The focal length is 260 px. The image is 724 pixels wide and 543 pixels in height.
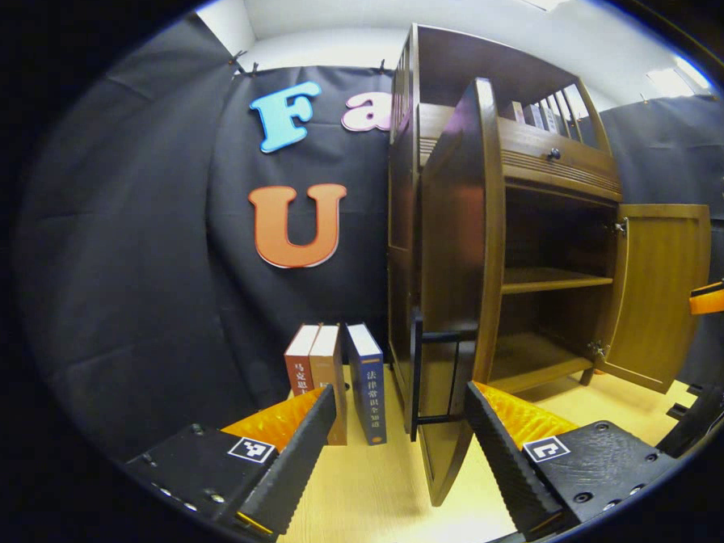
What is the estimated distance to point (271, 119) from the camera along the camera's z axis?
715mm

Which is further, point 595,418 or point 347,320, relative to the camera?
point 347,320

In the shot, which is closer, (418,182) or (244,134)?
(418,182)

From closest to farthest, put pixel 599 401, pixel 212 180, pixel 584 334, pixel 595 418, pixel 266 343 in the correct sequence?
pixel 595 418 → pixel 599 401 → pixel 584 334 → pixel 212 180 → pixel 266 343

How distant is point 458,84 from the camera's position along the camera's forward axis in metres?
0.596

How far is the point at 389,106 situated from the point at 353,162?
0.946 ft

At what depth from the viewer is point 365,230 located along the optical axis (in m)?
0.805

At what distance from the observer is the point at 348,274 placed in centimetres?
81.9

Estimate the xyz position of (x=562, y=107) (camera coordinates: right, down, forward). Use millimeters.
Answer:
(607, -623, 475)

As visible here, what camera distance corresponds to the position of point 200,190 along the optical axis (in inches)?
24.75

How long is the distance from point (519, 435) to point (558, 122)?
37.62 inches

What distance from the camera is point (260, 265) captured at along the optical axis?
77.9 cm

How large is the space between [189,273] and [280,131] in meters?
0.581

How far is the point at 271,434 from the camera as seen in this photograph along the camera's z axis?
84mm

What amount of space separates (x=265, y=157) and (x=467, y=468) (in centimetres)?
106.3

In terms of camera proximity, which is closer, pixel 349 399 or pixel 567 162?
pixel 567 162

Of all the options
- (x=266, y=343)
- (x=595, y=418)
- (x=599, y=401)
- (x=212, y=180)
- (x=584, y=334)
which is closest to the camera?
(x=595, y=418)

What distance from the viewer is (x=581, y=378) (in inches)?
19.42

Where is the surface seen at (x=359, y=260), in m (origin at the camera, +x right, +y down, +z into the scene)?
(-0.007, -0.039, 0.816)

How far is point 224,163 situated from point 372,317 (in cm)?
77.4

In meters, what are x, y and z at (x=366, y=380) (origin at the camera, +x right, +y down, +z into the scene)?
(0.001, 0.202, 0.389)

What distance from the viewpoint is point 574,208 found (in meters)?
0.490

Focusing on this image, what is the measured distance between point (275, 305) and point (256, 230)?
0.277 m
